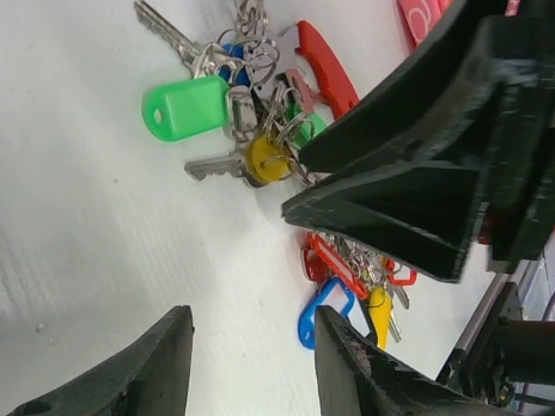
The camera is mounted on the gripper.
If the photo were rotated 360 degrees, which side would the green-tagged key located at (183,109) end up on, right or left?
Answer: left
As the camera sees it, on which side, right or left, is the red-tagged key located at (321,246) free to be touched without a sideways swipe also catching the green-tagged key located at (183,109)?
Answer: right
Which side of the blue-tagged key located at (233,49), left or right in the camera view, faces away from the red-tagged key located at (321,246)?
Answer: left
